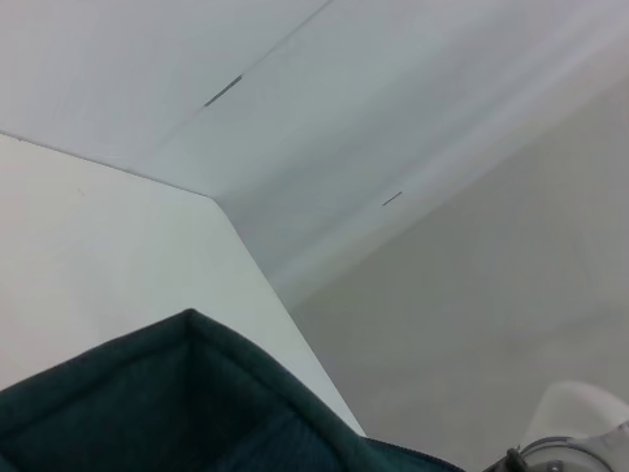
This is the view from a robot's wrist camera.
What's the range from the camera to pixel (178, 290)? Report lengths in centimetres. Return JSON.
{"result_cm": 71.2}

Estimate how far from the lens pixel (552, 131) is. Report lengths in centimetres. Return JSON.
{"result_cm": 173.7}

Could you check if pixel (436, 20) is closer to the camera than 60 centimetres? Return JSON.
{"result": false}

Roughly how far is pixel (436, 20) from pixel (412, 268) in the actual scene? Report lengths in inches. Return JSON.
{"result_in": 39.1}

